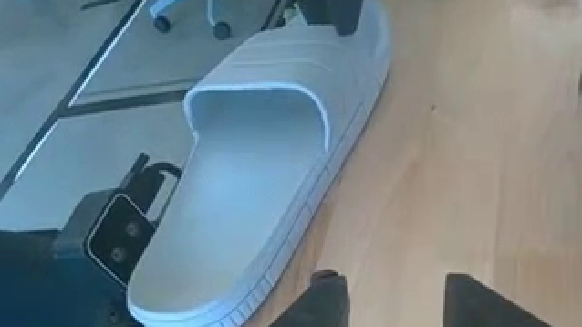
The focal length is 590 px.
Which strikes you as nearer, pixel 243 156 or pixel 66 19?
pixel 243 156

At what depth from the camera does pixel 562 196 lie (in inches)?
11.32

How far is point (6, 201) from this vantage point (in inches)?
82.68

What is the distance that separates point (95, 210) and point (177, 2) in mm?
2670

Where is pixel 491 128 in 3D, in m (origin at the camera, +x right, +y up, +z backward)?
(0.119, 0.020, -0.341)

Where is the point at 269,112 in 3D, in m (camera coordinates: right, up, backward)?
(-0.013, 0.032, -0.390)

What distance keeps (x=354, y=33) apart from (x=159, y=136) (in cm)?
172.6

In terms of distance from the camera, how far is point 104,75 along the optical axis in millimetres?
2574

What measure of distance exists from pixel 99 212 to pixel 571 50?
0.985 feet

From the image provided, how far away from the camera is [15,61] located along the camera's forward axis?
305.9 cm

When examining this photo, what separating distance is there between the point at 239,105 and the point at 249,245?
11.7 centimetres

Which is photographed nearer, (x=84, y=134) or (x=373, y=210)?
(x=373, y=210)

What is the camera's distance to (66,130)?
232.2 cm

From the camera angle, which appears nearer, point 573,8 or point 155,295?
point 155,295

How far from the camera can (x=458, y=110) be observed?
364 millimetres

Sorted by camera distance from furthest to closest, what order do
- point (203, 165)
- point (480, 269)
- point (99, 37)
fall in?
1. point (99, 37)
2. point (203, 165)
3. point (480, 269)

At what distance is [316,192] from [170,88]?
2.002 meters

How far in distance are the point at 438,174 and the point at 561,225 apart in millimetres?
77

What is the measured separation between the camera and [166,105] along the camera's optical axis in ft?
7.195

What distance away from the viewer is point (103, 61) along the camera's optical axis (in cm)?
269.2

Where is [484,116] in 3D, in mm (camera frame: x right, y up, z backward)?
(118, 29, -352)

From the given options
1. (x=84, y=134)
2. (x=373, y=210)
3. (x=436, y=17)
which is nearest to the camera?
(x=373, y=210)

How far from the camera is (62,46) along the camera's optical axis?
2.978m
